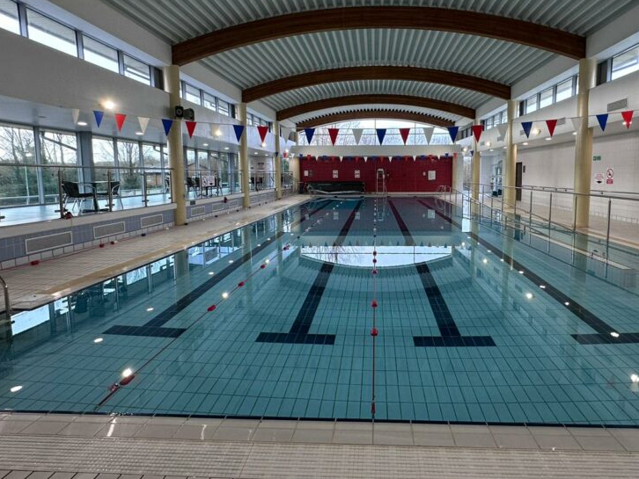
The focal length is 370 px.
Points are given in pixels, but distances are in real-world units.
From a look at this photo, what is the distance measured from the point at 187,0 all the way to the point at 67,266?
4.71 metres

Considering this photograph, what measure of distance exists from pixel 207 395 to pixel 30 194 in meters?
9.32

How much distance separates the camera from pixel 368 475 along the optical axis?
4.89 ft

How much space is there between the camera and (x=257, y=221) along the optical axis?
948cm

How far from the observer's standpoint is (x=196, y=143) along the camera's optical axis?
11.7 meters

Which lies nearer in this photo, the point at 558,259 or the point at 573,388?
the point at 573,388

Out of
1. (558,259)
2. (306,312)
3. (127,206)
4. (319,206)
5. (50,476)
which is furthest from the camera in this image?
(319,206)

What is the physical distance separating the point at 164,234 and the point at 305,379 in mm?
6248

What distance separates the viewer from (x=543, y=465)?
147 cm

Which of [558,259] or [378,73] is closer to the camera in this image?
[558,259]

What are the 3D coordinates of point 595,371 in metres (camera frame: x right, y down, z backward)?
(1.74, 0.82, -2.23)

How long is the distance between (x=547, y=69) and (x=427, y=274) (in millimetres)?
7270

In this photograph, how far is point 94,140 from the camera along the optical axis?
32.0 ft

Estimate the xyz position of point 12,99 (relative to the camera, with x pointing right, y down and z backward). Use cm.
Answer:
(-403, -190, -531)

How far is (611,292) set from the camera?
11.6 ft

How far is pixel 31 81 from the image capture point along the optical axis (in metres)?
5.36

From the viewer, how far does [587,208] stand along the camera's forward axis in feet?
23.2

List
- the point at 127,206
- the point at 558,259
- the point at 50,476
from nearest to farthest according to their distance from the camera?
the point at 50,476 → the point at 558,259 → the point at 127,206

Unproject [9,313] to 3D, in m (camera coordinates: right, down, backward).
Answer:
(-2.59, 0.60, -3.56)

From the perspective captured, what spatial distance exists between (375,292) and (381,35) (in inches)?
285

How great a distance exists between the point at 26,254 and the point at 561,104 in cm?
1063

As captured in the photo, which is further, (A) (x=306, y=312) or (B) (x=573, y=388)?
(A) (x=306, y=312)

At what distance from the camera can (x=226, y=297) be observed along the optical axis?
13.1 feet
